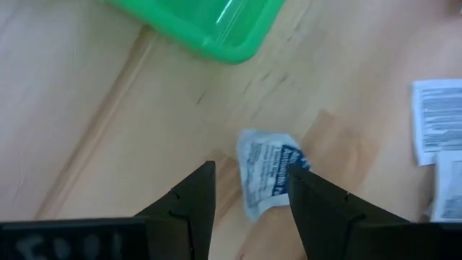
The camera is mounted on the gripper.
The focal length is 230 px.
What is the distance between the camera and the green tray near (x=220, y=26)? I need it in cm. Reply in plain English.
The green tray lies at roughly 12.1 centimeters from the camera.
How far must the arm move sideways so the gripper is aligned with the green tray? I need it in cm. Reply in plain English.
For the fingers to line up with the green tray, the hand should shift 1.7 centimeters to the left.
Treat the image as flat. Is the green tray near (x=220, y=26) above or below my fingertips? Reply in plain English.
In the image, the green tray near (x=220, y=26) is above the fingertips.
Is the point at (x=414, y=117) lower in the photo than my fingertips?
No.
